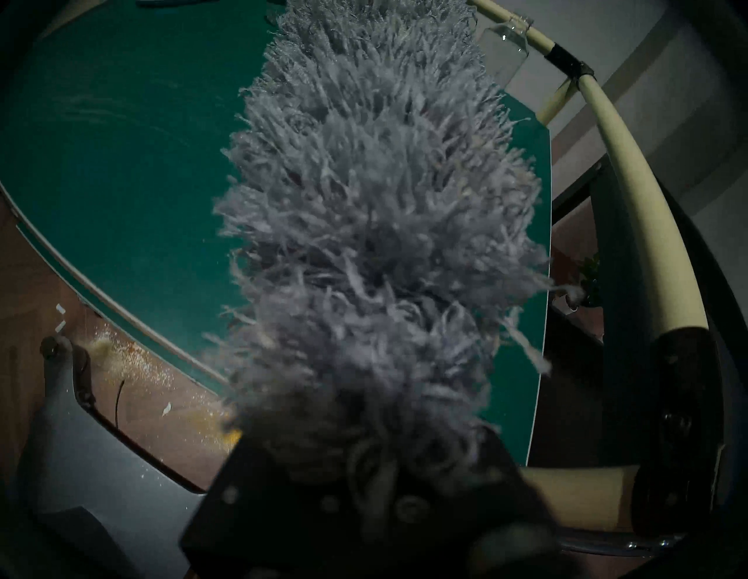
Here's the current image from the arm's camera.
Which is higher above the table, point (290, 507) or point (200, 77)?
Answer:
Point (290, 507).
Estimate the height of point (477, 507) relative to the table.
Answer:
3.8 inches.
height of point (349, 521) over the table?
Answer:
3.5 inches.
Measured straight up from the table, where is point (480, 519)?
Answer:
3.9 inches.
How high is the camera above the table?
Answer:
5.9 inches.
